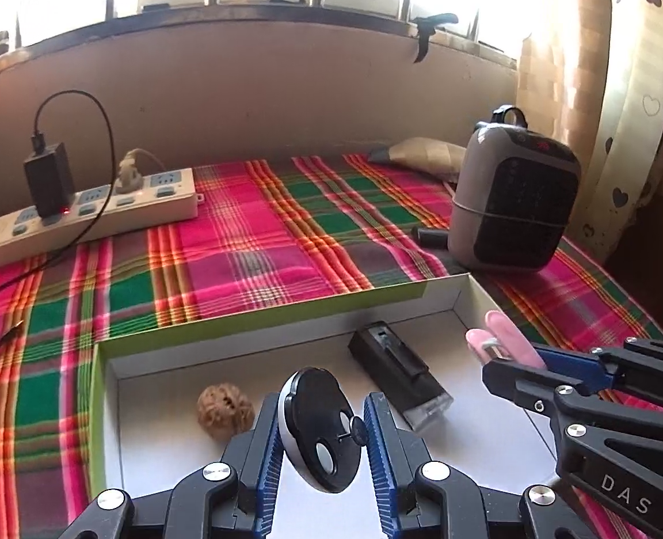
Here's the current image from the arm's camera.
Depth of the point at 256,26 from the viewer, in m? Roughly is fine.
0.38
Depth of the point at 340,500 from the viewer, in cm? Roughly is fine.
14
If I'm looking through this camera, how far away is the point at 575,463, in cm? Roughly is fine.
8
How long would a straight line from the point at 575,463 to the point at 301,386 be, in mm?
94
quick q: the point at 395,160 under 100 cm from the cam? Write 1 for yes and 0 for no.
1
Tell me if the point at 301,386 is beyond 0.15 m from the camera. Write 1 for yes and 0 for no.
0
